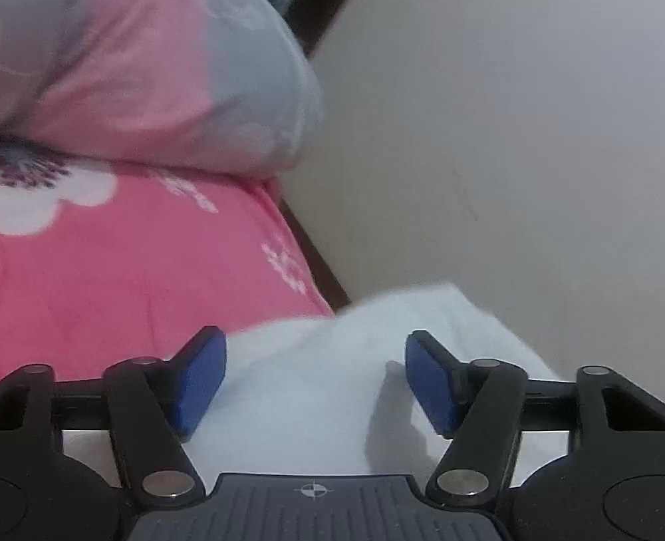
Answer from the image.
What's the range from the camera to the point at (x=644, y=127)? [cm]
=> 87.4 centimetres.
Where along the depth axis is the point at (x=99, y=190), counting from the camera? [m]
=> 0.473 metres.
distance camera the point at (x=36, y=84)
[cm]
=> 38.5 centimetres.
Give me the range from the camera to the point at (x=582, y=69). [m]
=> 0.965 metres.
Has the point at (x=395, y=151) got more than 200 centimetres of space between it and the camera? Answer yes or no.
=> No.
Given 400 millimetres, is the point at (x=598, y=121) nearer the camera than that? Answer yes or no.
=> No.
